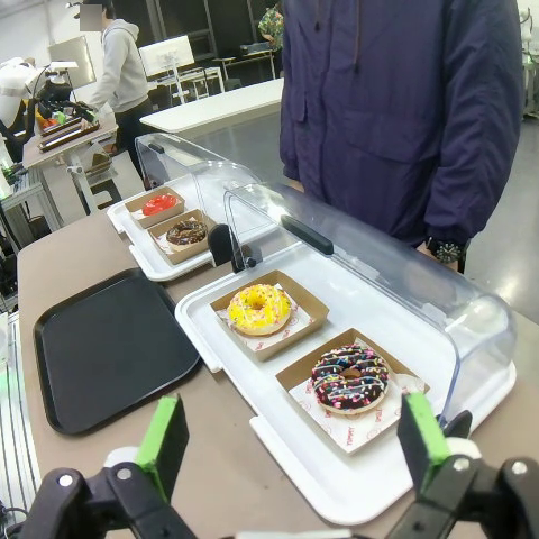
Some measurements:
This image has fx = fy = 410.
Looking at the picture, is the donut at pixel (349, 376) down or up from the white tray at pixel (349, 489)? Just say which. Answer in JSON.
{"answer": "up"}
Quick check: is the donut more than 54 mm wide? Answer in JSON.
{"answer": true}
